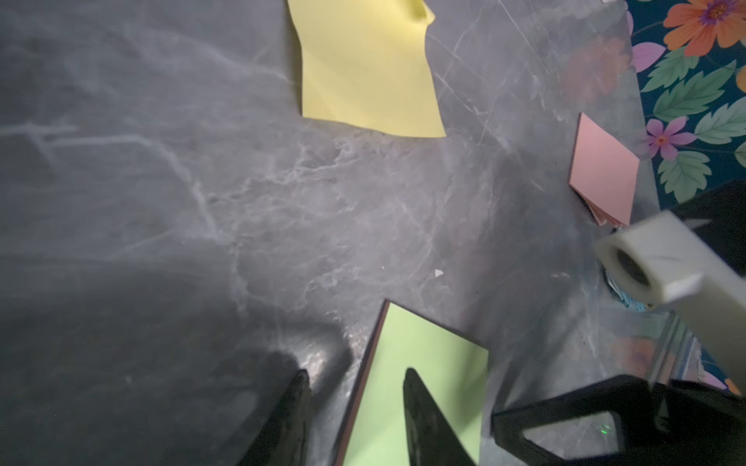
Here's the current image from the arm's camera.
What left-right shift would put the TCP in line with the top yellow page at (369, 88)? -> 0.004 m to the right.
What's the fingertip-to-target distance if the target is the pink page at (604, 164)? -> 0.311 m.
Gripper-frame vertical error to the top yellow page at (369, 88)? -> 0.090 m up.
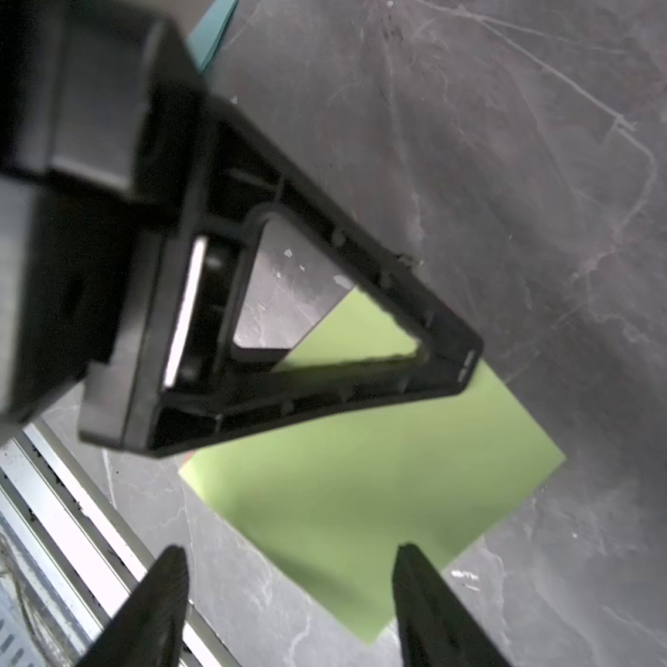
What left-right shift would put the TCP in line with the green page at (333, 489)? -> 0.015 m to the right.
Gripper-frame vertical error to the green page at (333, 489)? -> 0.009 m up.
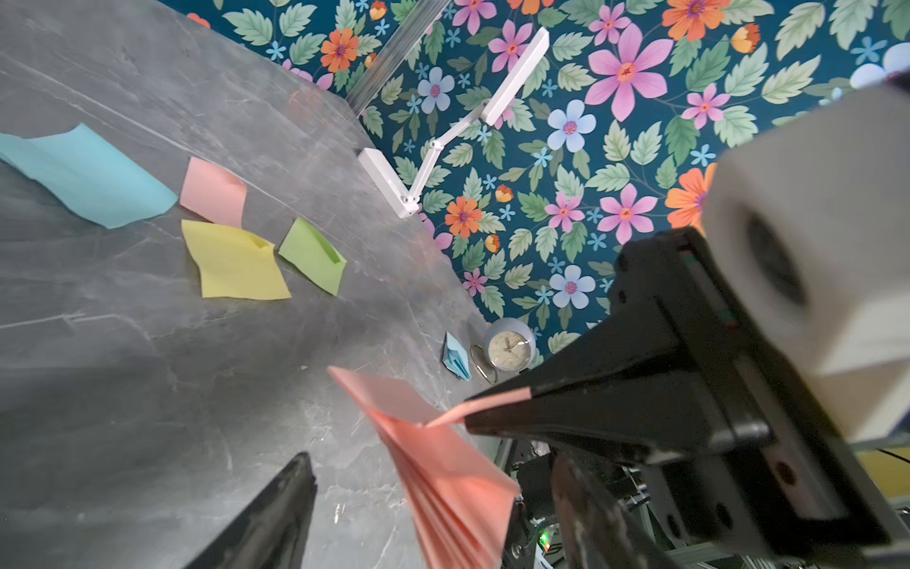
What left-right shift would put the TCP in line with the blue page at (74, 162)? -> 0.263 m to the left.
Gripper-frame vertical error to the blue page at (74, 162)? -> 0.060 m up.
